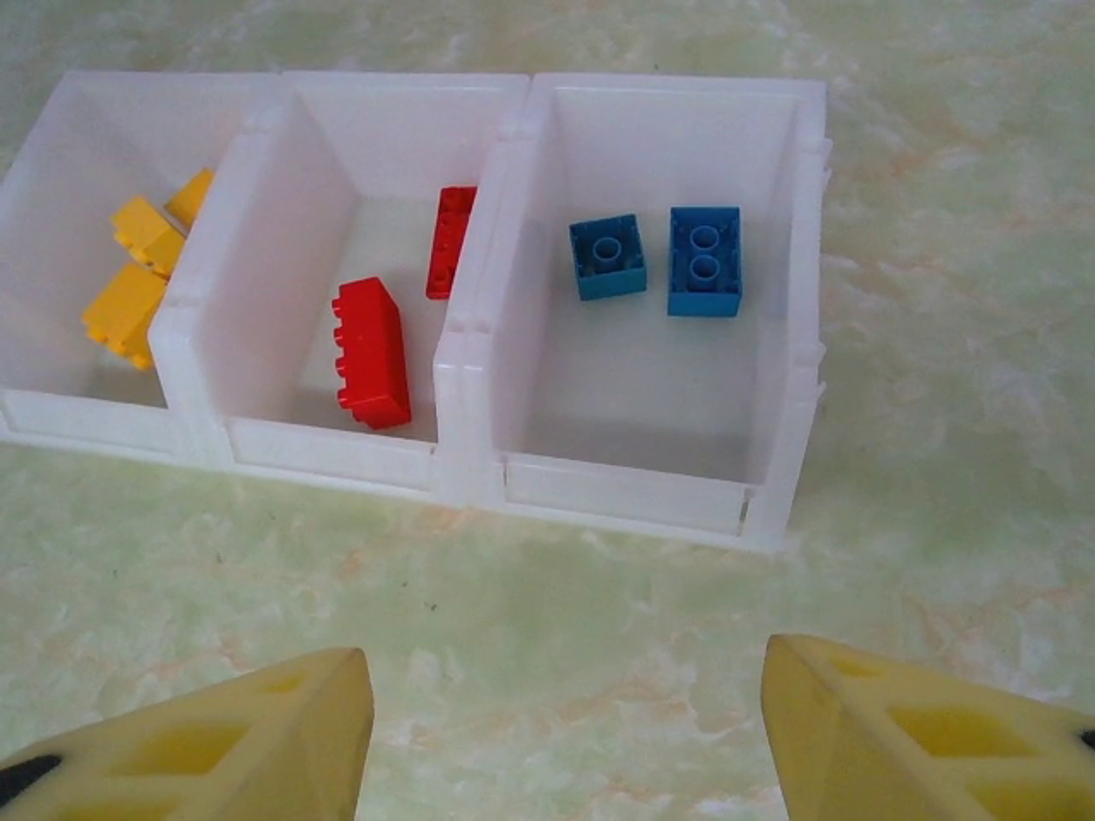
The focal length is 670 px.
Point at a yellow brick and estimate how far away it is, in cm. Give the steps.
Location: (146, 235)
Opposite edges: (132, 254), (166, 221)
Span in the image = √((166 - 132)² + (254 - 221)²) = 47 px
Physical span ≈ 2.3 cm
Depth = focal length · physical span / span in the image = 670 · 2.3 / 47 = 32.8 cm
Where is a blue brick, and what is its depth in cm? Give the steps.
Location: (705, 235)
Opposite edges: (704, 207), (704, 315)
Span in the image = 315 - 207 = 108 px
Physical span ≈ 5.1 cm
Depth = focal length · physical span / span in the image = 670 · 5.1 / 108 = 31.6 cm
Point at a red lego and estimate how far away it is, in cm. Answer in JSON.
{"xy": [454, 206], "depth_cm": 33.4}
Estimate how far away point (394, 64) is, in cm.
41.4
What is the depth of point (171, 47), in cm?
45.2
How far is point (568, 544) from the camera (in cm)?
28.8
